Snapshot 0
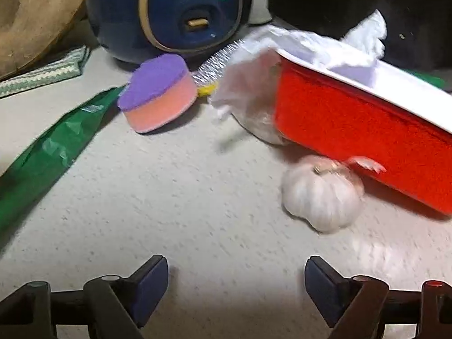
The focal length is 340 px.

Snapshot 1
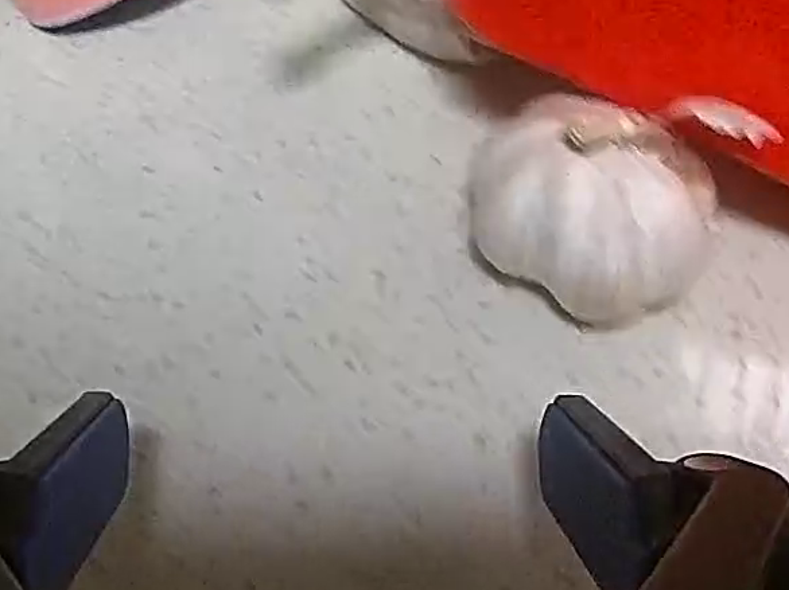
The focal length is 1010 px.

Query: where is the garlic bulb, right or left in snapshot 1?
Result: Right.
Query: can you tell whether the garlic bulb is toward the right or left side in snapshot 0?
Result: Right.
